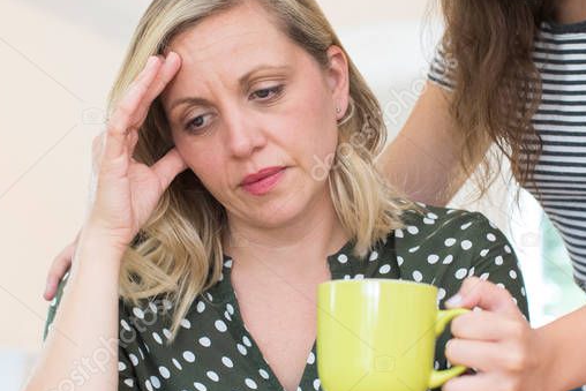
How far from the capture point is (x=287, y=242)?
4.25 ft

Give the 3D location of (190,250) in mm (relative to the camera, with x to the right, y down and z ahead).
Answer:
(-111, 60, 1276)

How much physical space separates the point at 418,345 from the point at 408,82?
6.33 m

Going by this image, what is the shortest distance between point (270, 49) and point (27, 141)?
11.4 feet

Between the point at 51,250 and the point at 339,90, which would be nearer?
the point at 339,90

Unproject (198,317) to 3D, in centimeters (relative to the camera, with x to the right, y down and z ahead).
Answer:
(-10, 13, 122)

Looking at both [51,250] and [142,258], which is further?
[51,250]

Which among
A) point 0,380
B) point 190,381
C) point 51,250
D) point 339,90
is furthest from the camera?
point 51,250

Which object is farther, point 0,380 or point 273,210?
point 0,380

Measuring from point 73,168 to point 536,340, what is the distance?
4.45 meters

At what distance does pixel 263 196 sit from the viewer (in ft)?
4.02

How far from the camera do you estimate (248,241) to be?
131 cm

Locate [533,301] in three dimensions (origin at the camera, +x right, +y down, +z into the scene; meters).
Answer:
(1.62, 0.71, 7.85)

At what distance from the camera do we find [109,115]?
1273 mm

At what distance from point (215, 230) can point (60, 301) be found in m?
0.21

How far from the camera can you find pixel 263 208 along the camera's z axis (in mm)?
1228

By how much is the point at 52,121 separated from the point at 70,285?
12.3 feet

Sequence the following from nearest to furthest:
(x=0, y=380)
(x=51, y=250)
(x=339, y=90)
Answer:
(x=339, y=90)
(x=0, y=380)
(x=51, y=250)

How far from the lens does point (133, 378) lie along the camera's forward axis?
118 cm

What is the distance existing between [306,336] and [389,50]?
517 centimetres

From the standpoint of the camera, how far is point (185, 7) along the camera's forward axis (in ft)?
4.15

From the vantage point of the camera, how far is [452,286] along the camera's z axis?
3.89 ft

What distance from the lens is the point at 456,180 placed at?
4.83ft
